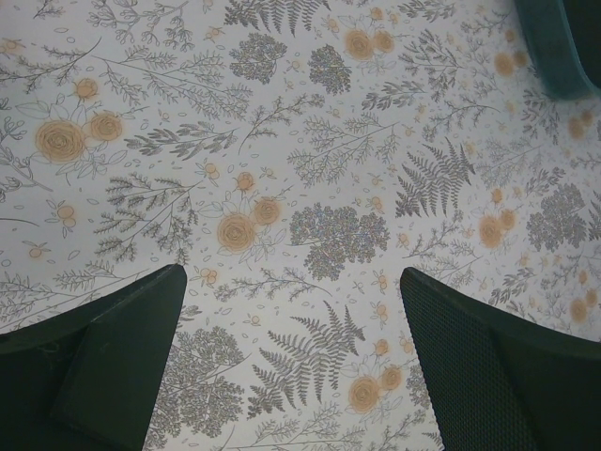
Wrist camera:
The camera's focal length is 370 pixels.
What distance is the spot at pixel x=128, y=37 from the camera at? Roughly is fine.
Somewhere near 14 inches.

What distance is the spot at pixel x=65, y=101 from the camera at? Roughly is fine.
Somewhere near 13 inches.

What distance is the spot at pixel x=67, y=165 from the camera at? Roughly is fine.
Somewhere near 13 inches.

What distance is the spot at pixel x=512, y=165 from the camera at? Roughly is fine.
Somewhere near 22 inches.

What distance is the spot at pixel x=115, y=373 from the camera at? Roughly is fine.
Somewhere near 4 inches.

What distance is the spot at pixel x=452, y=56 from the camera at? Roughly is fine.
Somewhere near 21 inches.

